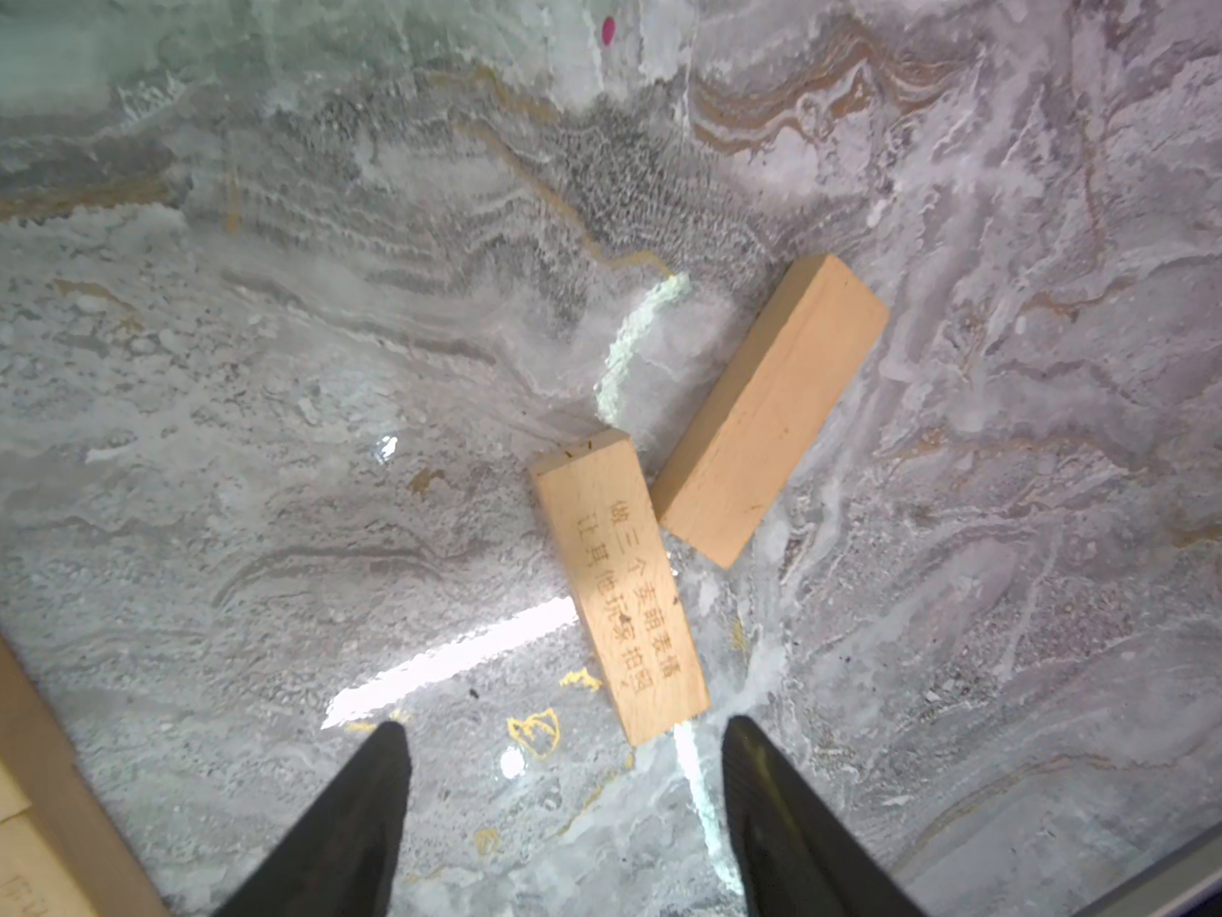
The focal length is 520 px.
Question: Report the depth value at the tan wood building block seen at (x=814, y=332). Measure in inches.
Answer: It's roughly 5.0 inches from the lens.

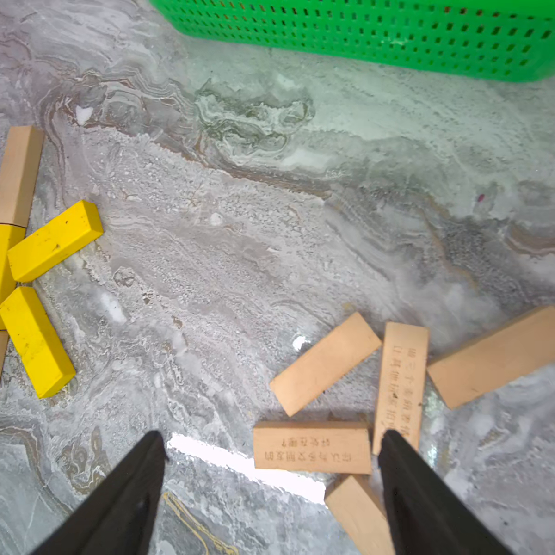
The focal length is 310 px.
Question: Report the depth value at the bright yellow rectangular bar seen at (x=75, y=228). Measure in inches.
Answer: It's roughly 10.5 inches from the lens.

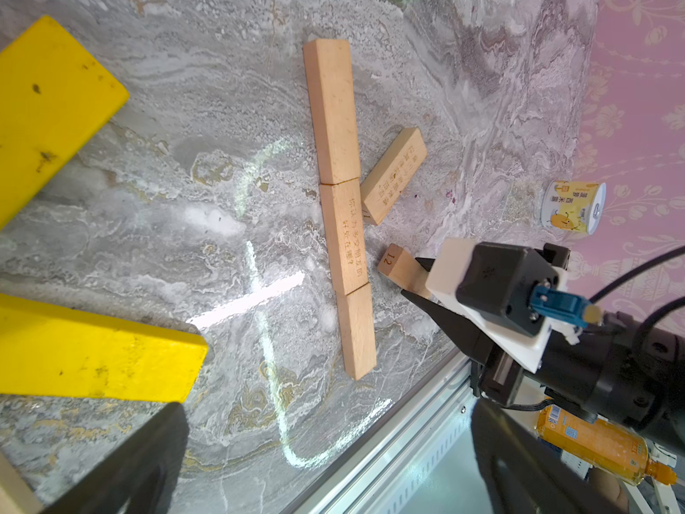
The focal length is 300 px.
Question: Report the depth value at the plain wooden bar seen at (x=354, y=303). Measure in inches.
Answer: It's roughly 8.7 inches from the lens.

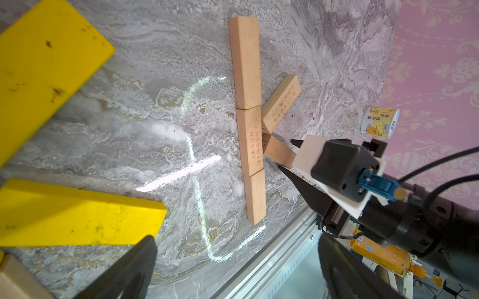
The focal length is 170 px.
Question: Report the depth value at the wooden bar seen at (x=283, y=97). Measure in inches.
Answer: It's roughly 8.0 inches from the lens.

